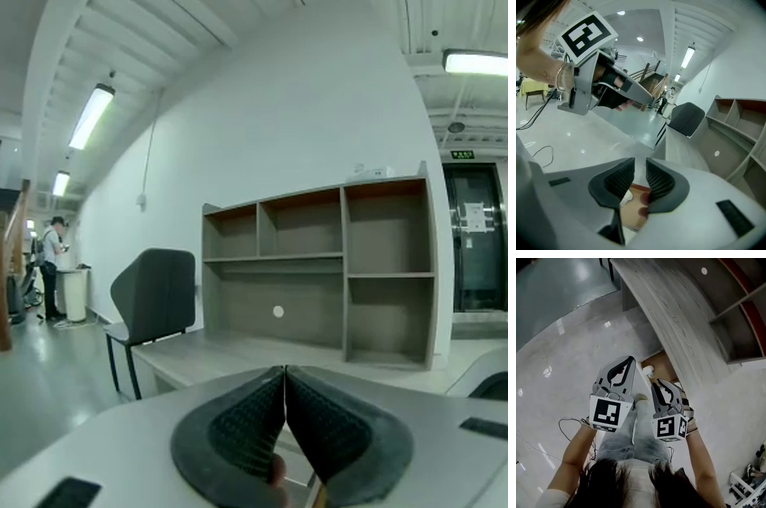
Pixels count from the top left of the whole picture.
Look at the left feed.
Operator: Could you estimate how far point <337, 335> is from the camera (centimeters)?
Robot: I'd estimate 64.2 centimetres.
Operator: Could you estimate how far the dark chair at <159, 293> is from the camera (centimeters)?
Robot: I'd estimate 83.4 centimetres.
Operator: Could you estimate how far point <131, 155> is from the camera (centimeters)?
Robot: I'd estimate 189.0 centimetres.
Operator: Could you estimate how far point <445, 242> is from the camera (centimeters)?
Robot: I'd estimate 46.0 centimetres.
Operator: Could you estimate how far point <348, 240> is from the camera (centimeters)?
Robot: I'd estimate 56.3 centimetres.
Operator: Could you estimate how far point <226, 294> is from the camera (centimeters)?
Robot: I'd estimate 95.0 centimetres.
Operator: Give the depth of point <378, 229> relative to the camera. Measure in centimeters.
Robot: Somewhere near 58.6 centimetres.
